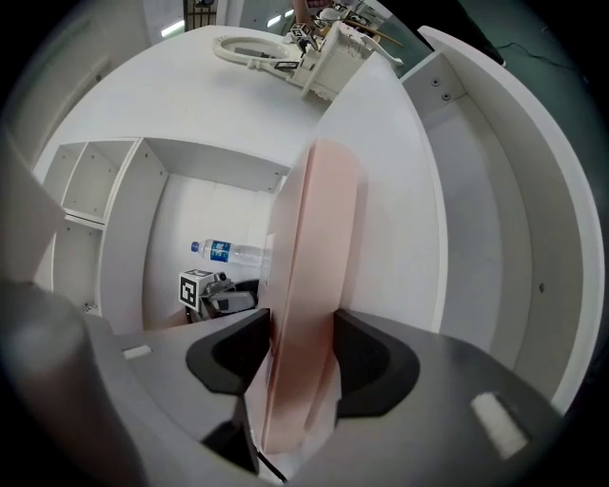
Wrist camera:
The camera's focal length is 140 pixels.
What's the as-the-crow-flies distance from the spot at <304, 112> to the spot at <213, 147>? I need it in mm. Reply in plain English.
Approximately 682 mm.

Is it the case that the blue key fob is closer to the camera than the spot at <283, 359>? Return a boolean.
I can't see the blue key fob here.

